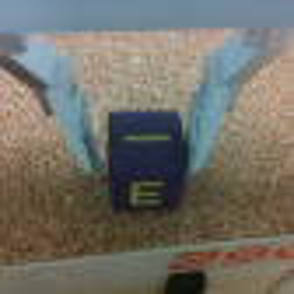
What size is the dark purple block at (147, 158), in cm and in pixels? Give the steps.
Actual size ~ 4.9 cm
Edge pixels: (147, 113), (147, 208)
Apparent size = 208 - 113 = 95 px
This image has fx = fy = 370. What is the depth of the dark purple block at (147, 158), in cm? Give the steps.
Distance = focal length * actual size / apparent size = 370 * 4.9 / 95 = 19.1 cm
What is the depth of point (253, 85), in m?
0.238
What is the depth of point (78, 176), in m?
0.191
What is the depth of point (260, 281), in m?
0.252
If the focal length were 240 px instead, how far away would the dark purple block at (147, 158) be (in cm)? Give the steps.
Distance = focal length * actual size / apparent size = 240 * 4.9 / 95 = 12.4 cm
